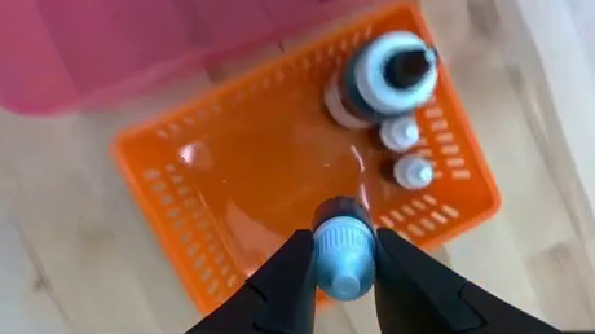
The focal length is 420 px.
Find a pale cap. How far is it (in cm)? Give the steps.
Pixel: (343, 258)
Endpoints: (344, 216), (344, 299)
Apparent size = 299 − 216 = 83 px
Actual size ≈ 2.0 cm
Distance from the camera = focal length × actual size / apparent size = 420 × 2.0 / 83 = 10.1 cm
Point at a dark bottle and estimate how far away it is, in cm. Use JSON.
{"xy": [382, 79], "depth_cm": 15.2}
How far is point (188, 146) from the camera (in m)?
0.237
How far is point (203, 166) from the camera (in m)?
0.241
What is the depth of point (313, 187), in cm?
25.0
